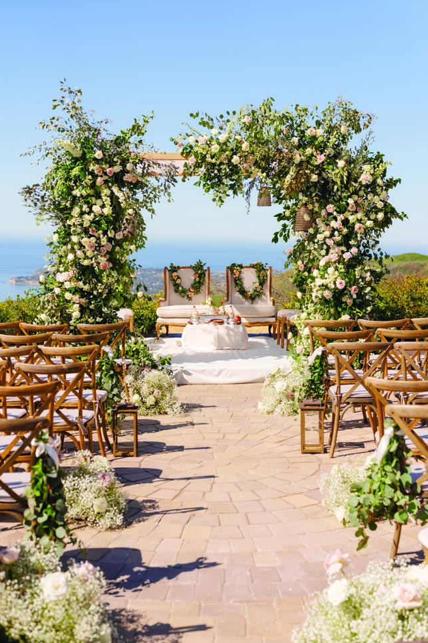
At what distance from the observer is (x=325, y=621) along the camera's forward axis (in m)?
2.22

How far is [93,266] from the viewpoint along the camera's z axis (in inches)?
277

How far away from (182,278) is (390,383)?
368 inches

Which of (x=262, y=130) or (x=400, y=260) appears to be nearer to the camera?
(x=262, y=130)

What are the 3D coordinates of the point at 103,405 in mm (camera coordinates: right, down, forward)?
(-947, 723, 5287)

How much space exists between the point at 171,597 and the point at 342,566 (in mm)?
946

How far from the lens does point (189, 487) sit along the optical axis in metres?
4.33

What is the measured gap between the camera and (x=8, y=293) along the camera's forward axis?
33.7 ft

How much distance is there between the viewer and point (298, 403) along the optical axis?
615 cm

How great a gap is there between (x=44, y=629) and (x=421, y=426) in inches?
170

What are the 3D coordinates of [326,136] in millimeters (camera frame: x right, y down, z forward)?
(1353, -2220, 7382)

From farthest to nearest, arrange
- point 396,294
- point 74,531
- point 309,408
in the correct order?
point 396,294, point 309,408, point 74,531

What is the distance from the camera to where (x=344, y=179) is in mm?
7259

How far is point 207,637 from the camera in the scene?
8.28ft

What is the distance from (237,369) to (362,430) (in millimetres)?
2707

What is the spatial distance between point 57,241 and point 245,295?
547 centimetres

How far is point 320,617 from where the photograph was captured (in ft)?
7.34

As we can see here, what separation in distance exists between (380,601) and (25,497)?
1.60 metres

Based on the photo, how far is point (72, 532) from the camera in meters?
3.65

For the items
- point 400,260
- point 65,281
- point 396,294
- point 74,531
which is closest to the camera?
point 74,531

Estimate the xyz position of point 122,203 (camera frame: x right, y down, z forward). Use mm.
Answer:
(-1038, -1325, 6938)

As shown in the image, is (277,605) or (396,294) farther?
(396,294)
